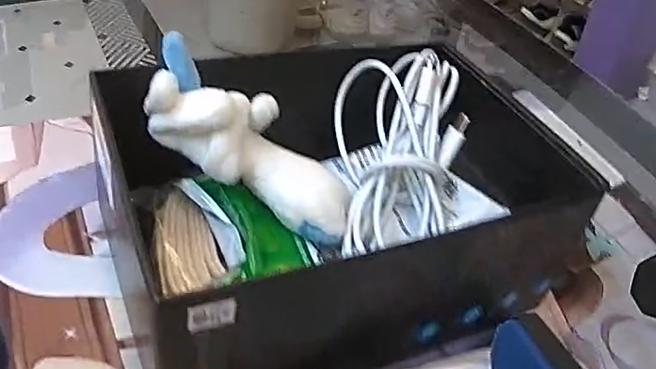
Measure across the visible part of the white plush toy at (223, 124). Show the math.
Actual size ≈ 8.7 cm
Edges: (152, 78), (347, 206)
Apparent size = sqrt((347 - 152)^2 + (206 - 78)^2) = 233 px
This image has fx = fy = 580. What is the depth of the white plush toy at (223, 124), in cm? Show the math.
Depth = focal length * actual size / apparent size = 580 * 8.7 / 233 = 21.7 cm
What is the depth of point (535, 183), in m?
0.229
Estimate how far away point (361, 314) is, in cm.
17.4
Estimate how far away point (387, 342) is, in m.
0.194
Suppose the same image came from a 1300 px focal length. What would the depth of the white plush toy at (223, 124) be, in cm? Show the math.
Depth = focal length * actual size / apparent size = 1300 * 8.7 / 233 = 48.5 cm
